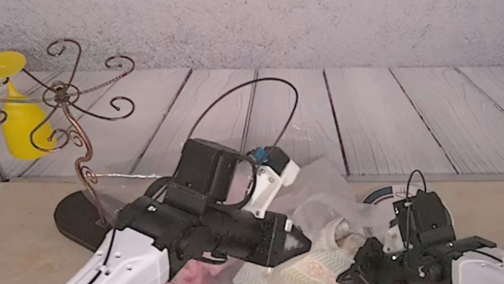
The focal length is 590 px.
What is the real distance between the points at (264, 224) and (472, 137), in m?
0.682
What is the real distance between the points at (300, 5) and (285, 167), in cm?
38.6
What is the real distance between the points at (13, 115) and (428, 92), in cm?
74.4
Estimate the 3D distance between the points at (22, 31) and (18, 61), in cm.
10.8
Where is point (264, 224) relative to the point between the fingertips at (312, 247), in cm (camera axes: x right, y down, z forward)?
-6.5, -3.1, -7.4
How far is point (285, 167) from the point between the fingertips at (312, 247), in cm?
11.8
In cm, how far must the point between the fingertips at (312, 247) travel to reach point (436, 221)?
16.8
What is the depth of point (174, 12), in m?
1.003
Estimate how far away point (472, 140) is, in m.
1.213
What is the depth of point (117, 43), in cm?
104.4
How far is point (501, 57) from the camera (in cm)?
106.7
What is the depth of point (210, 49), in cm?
105.6
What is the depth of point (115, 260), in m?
0.558
